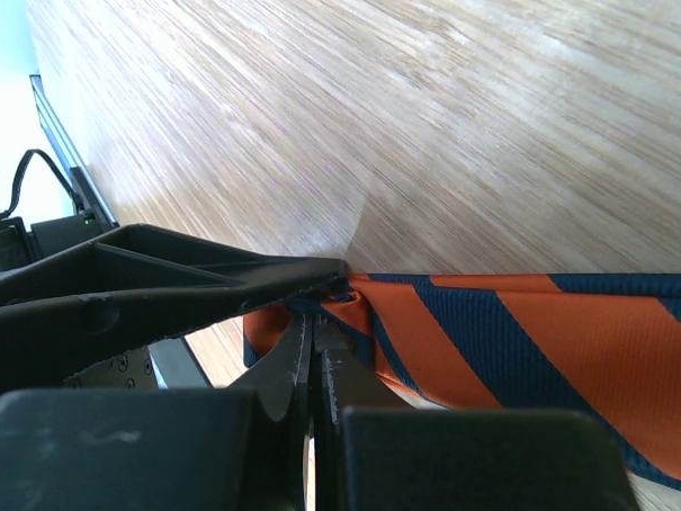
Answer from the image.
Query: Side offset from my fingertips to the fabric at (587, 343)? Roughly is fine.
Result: right: 6 cm
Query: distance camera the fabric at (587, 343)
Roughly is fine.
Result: about 9 cm
